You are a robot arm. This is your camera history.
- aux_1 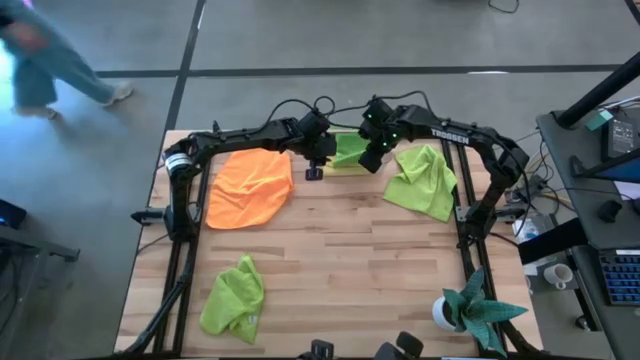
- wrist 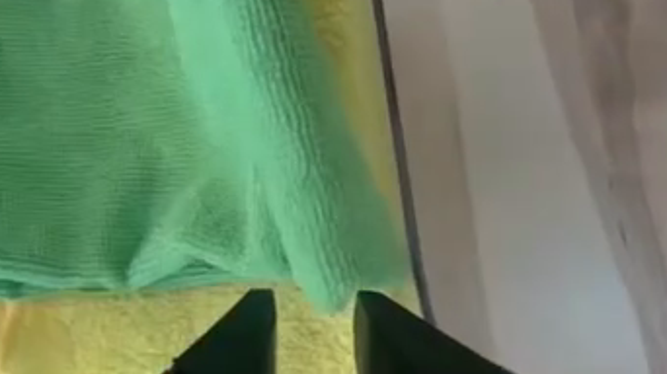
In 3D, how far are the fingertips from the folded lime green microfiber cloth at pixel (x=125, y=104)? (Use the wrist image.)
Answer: 5.4 inches
